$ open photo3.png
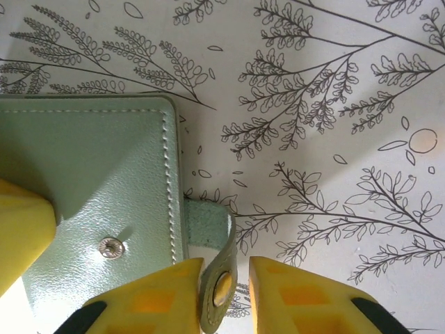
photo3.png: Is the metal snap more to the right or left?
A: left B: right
A
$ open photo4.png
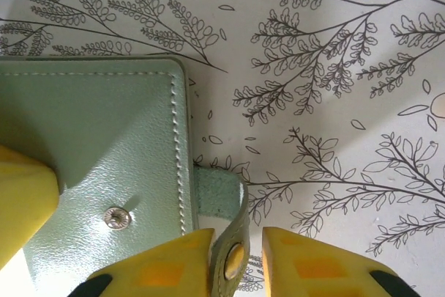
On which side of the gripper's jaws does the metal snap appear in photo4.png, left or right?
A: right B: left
B
